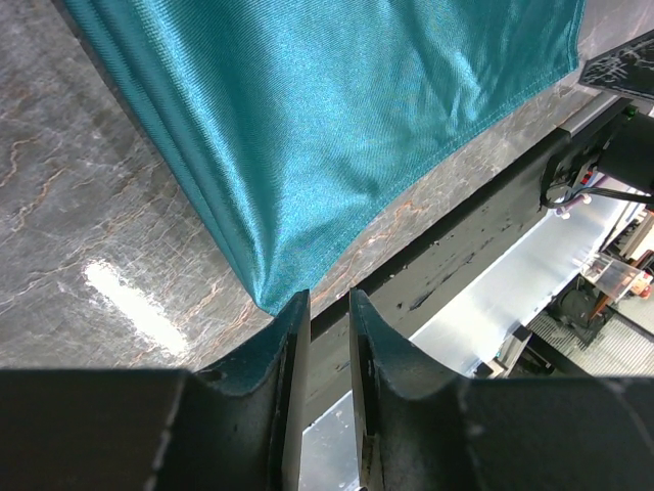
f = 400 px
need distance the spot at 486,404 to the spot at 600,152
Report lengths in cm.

Roughly 44.2 cm

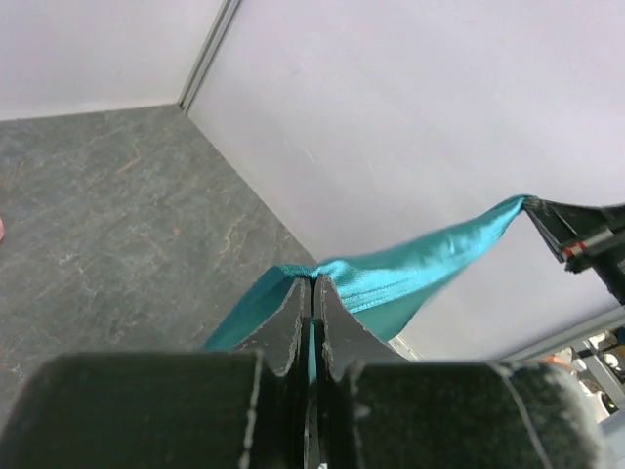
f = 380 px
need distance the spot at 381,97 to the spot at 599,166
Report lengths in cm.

Roughly 41.7 cm

